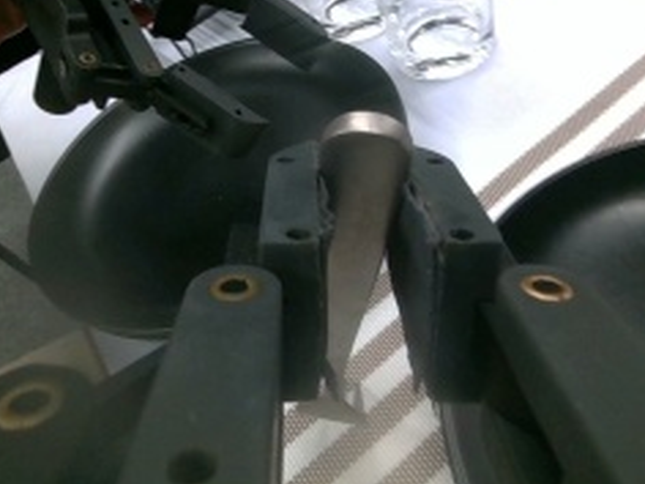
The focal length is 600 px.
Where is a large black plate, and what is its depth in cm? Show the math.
Location: (146, 203)
Endpoints: (52, 296), (336, 44)
Apparent size = √((336 − 52)² + (296 − 44)²) = 380 px
Actual size ≈ 20.7 cm
Depth = focal length × actual size ÷ apparent size = 600 × 20.7 ÷ 380 = 32.7 cm
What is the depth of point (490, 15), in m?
0.347
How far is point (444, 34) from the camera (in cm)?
34.1
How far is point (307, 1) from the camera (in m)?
0.413
